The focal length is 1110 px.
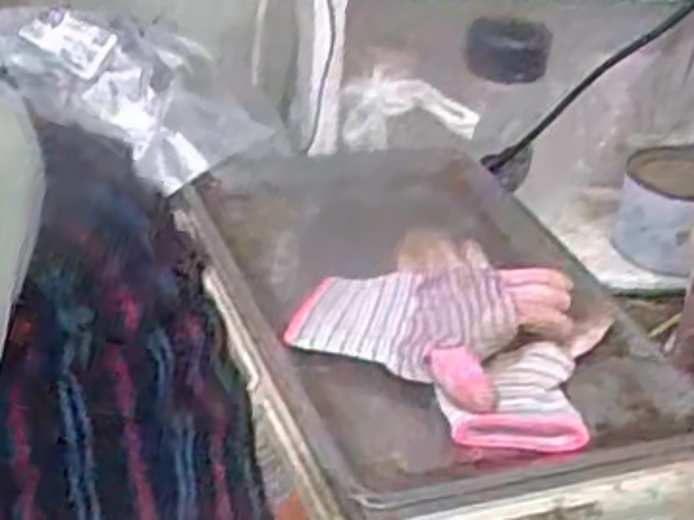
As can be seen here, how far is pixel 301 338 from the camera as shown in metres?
0.643

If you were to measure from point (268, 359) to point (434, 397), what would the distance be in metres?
0.099

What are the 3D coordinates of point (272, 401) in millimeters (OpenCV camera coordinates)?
(-42, 80, 629)

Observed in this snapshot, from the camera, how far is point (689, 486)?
0.649m

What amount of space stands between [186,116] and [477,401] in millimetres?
326

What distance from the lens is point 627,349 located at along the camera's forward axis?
706 mm

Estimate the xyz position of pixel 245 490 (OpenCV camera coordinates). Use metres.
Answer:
(-0.024, 0.055, 0.267)

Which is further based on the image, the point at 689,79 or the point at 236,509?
the point at 689,79

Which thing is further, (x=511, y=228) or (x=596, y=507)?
(x=511, y=228)

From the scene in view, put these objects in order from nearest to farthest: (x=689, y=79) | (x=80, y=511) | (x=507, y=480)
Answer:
(x=80, y=511) → (x=507, y=480) → (x=689, y=79)

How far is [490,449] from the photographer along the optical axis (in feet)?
1.999

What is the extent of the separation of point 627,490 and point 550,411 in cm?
6.2

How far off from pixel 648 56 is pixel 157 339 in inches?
29.22

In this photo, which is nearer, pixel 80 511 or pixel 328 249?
pixel 80 511

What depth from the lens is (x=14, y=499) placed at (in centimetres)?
24.9

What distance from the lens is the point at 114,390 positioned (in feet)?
0.850

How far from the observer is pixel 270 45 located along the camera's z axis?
1000 mm

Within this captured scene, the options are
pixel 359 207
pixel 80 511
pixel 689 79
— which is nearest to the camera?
pixel 80 511

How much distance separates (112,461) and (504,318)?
40.3 cm

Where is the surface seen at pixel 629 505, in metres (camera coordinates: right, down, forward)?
(0.160, 0.140, 0.638)

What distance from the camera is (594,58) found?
832 mm

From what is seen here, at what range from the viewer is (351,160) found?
2.856ft

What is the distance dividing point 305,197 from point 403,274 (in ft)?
0.595
